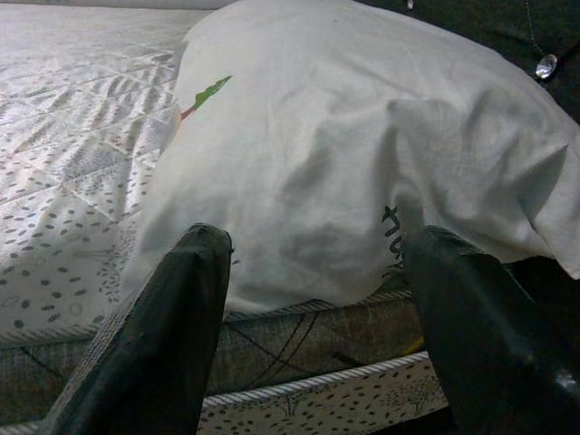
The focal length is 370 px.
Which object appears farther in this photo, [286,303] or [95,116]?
[95,116]

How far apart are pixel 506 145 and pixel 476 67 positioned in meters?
0.068

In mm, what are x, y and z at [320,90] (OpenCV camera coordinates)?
(20, -86, 259)

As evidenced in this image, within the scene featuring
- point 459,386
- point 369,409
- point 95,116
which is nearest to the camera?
point 459,386

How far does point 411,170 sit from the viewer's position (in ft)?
0.765

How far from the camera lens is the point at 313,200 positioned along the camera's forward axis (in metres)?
0.234

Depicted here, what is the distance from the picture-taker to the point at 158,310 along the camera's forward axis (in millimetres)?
62

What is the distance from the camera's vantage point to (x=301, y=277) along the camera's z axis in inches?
9.82

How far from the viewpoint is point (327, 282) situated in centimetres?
25.4

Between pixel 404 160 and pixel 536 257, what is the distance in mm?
137

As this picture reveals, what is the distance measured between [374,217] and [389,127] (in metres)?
0.057

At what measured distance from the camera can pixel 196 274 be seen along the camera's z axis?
0.071m

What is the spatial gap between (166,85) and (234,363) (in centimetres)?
56.1

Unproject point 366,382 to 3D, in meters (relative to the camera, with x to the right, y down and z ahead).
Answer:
(0.066, 0.147, 0.321)

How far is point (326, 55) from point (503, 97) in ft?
0.422

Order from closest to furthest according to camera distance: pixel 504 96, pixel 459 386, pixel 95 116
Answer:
pixel 459 386 → pixel 504 96 → pixel 95 116

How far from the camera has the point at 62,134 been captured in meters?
0.506

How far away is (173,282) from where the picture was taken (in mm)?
68

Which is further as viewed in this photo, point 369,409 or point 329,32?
point 369,409

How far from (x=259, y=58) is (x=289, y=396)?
0.926ft

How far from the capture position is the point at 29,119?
1.766 feet

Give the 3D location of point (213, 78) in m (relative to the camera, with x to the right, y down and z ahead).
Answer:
(-0.071, -0.124, 0.338)

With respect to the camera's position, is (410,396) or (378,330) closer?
(378,330)
